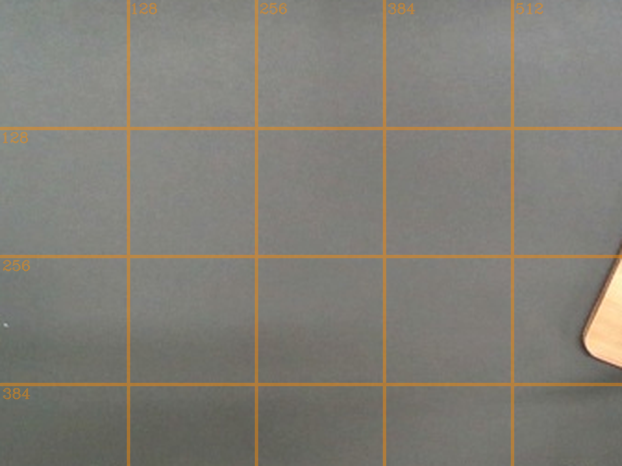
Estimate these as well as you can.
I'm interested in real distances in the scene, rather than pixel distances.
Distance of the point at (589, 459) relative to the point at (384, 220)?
253 mm.
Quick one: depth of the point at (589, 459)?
552 mm.
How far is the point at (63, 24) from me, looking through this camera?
566 mm.
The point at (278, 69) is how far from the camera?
545 mm.
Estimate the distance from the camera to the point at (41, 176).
587 mm.
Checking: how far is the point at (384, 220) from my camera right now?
549 mm.
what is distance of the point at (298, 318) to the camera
572 mm.
